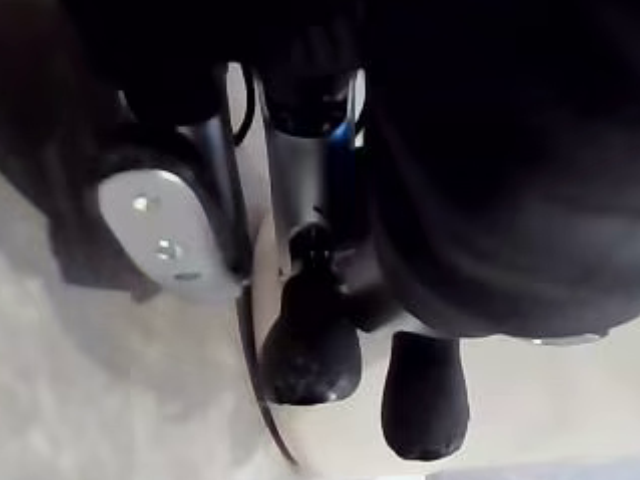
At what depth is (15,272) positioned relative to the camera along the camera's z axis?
0.090 meters

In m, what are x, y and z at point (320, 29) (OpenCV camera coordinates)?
(0.001, -0.026, 0.082)

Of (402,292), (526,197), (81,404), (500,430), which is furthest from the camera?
(500,430)

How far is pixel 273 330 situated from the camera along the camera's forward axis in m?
0.120

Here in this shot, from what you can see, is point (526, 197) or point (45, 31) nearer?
point (526, 197)

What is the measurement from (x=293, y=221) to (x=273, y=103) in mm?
29

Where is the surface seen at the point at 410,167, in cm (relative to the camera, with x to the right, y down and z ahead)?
(1.0, -0.7, 6.4)

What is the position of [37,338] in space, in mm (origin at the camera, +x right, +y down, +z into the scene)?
(-41, 15, 94)

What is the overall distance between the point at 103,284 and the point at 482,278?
0.233 ft

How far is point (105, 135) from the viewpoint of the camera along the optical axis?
8.8 centimetres

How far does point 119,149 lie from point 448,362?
73 mm

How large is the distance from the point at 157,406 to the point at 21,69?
3.02 inches

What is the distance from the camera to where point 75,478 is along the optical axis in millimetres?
106

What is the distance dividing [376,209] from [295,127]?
0.036 meters

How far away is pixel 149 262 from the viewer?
98 millimetres

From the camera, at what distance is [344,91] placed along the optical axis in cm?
10.1

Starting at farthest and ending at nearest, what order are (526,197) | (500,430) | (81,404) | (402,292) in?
(500,430) > (81,404) > (402,292) > (526,197)

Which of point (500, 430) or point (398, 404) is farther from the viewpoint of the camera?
point (500, 430)

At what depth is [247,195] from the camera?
18.8 centimetres

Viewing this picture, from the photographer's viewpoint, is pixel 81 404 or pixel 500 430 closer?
pixel 81 404

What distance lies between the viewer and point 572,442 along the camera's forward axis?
0.515 feet

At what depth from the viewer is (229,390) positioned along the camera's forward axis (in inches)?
7.06
